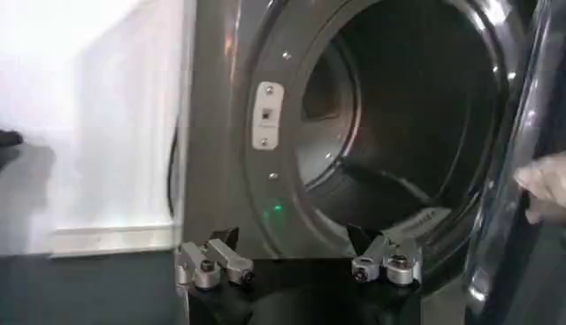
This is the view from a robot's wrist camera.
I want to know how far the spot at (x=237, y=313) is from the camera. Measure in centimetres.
11.2 cm
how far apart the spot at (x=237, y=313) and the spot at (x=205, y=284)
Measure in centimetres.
2.0 cm
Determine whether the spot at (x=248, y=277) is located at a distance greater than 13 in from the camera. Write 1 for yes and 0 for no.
0
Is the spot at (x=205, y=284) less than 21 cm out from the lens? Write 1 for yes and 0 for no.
1
